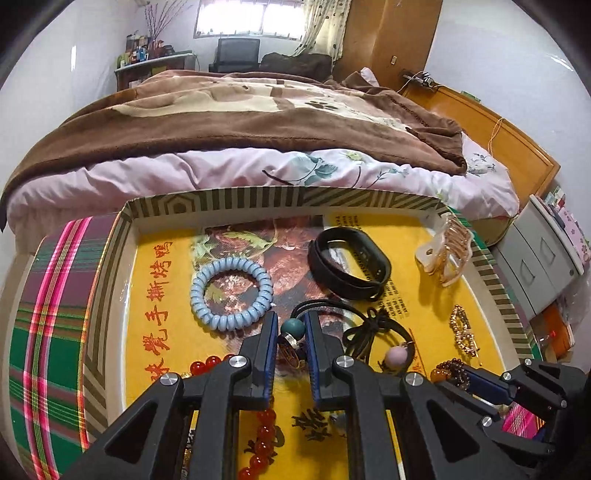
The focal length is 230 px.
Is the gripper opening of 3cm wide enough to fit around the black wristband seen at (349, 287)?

No

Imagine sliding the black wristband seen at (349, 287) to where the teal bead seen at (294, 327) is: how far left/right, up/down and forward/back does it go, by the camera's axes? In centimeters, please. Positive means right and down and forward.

-3.8, +1.6, -3.7

